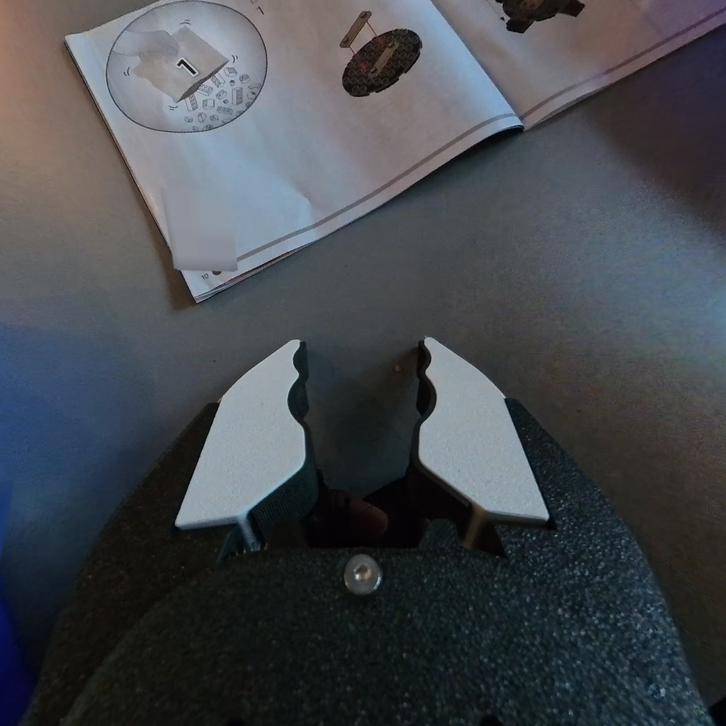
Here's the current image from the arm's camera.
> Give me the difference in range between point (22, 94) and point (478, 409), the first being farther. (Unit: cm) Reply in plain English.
Close to 7.8 cm.
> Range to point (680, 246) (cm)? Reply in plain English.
About 15.2 cm.
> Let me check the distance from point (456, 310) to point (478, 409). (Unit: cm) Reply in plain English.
Approximately 7.3 cm.
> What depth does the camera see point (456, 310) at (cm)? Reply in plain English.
The camera is 14.8 cm from point (456, 310).
